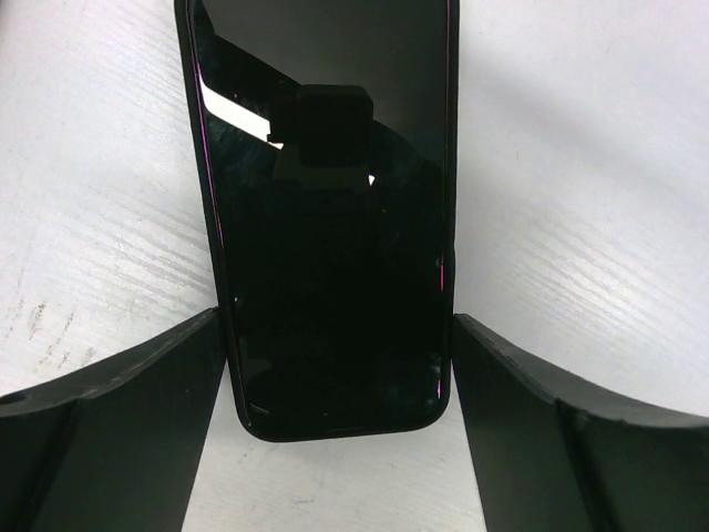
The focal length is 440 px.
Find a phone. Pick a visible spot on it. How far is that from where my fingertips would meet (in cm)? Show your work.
Where the fingertips would meet: pixel (337, 321), depth ≈ 14.9 cm
Phone: pixel (324, 100), depth ≈ 12.4 cm
Ahead = object depth - fingertip depth = 12.4 - 14.9 = -2.5 cm
Right of the fingertips ≈ -0.3 cm
Down from the fingertips ≈ -6.6 cm
Distance = sqrt(ahead^2 + right^2 + down^2) = sqrt((-2.5)^2 + (-0.3)^2 + (-6.6)^2) = 7.1 cm
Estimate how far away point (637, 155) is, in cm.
14.1
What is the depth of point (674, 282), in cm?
15.5
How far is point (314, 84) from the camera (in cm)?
12.2
